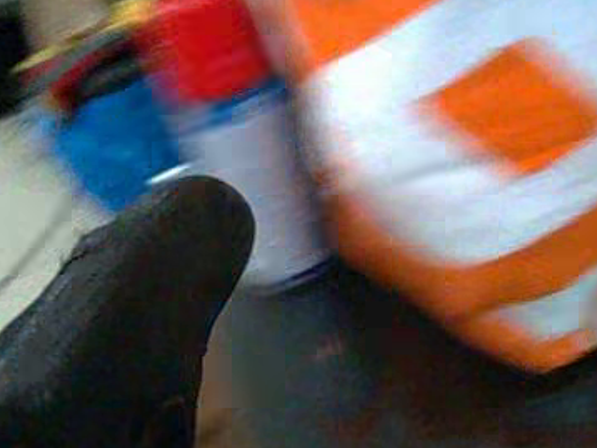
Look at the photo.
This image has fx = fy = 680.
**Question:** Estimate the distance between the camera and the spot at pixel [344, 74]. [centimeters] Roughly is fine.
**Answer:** ~29cm.

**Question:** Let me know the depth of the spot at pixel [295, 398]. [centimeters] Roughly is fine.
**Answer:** ~39cm.

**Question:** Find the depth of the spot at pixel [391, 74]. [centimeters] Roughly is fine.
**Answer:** ~27cm.

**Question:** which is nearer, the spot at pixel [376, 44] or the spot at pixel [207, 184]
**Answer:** The spot at pixel [207, 184].

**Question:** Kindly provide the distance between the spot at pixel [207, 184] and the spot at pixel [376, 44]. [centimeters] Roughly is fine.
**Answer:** ~19cm.

